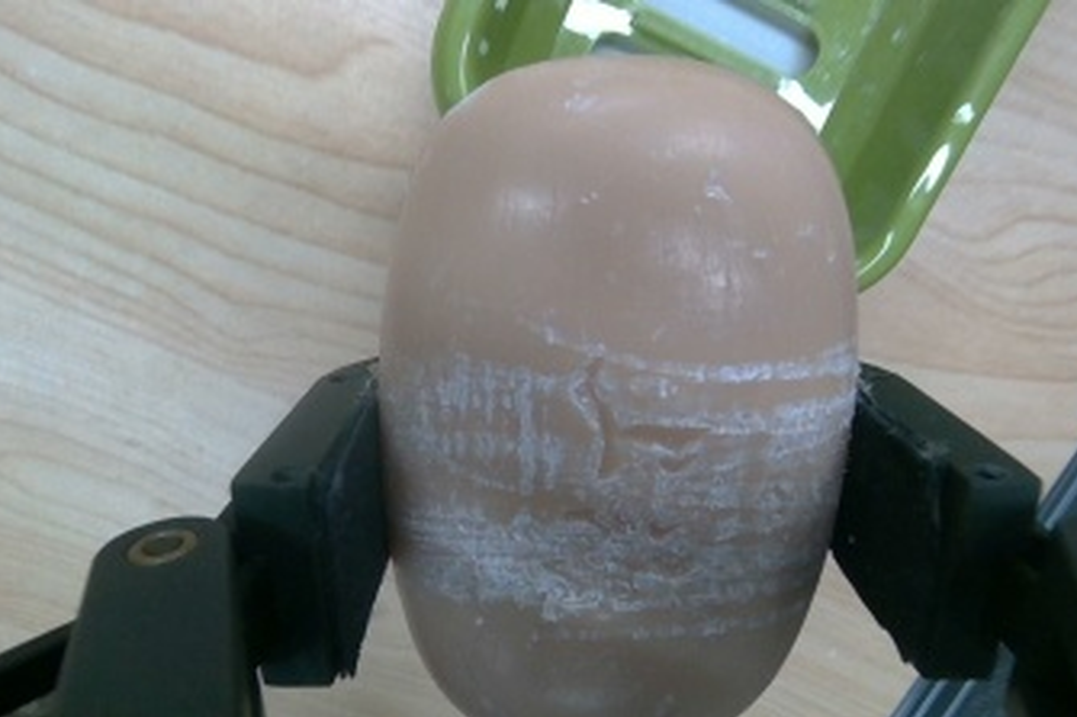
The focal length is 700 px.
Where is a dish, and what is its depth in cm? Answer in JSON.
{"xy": [914, 98], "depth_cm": 13.3}
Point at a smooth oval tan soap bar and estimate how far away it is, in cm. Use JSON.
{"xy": [615, 387], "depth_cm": 6.9}
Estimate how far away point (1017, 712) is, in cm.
6.7
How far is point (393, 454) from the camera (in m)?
0.081
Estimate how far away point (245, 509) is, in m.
0.067
